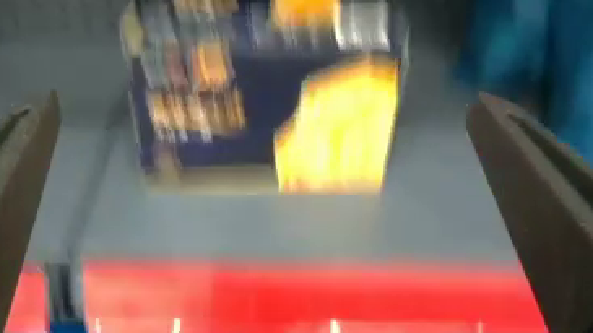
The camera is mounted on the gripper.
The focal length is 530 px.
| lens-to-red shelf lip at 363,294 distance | 32cm |
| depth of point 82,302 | 31cm |
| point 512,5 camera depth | 43cm |
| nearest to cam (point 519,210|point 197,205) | Point 519,210 |
